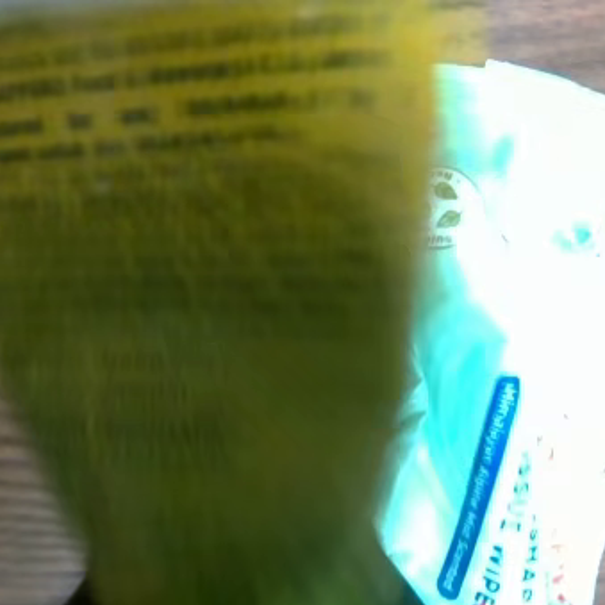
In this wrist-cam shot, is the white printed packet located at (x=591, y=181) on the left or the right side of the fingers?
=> Right.
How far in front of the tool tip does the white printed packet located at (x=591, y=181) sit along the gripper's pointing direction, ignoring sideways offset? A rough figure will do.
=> 2 in.
